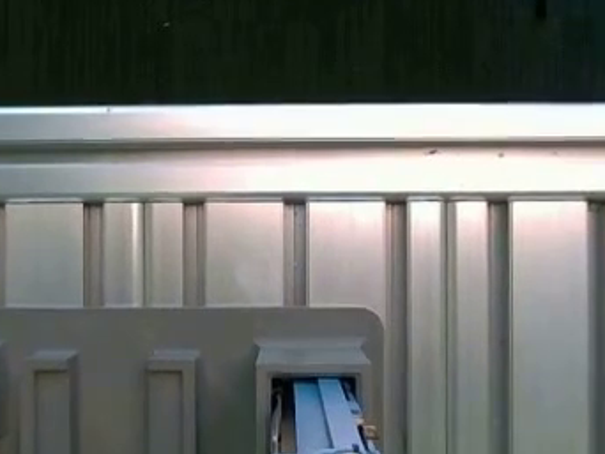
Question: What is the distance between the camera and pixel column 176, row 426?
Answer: 0.257 m

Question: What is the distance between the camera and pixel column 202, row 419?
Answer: 0.261 m

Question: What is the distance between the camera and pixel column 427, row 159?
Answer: 0.276 m

